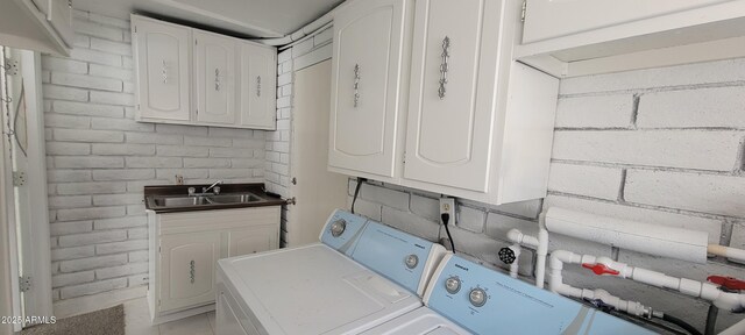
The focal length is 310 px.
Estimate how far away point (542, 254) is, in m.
0.97
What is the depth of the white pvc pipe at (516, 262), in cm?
109.8
